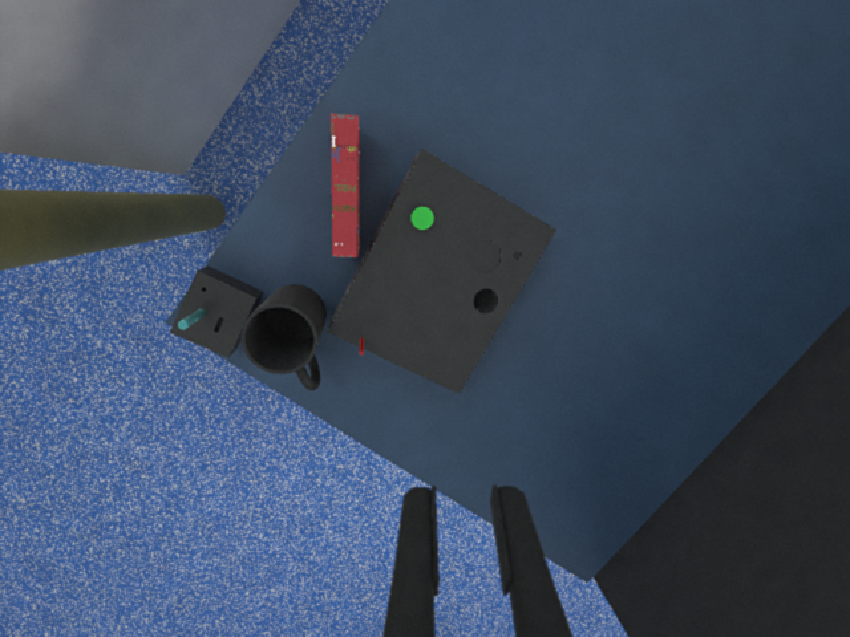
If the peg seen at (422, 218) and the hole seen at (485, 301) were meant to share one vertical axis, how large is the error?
10.6 centimetres
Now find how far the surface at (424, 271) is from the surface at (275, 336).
17.6 centimetres
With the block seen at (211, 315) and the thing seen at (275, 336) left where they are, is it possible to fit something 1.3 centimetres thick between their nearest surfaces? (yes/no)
no
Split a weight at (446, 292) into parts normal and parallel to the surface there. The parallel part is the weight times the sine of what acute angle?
0°
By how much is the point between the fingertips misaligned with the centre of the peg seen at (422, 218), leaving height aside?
5.6 centimetres
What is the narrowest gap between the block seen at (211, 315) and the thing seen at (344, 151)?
9.2 centimetres
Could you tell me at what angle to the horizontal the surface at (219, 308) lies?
0°
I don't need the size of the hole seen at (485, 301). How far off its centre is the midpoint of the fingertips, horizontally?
10.3 centimetres
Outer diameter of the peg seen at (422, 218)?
2.1 centimetres
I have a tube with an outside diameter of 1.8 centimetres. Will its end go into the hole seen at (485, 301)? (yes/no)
yes
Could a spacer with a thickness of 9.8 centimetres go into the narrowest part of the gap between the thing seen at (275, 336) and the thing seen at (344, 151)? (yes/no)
no
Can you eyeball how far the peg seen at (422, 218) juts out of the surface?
0.6 centimetres
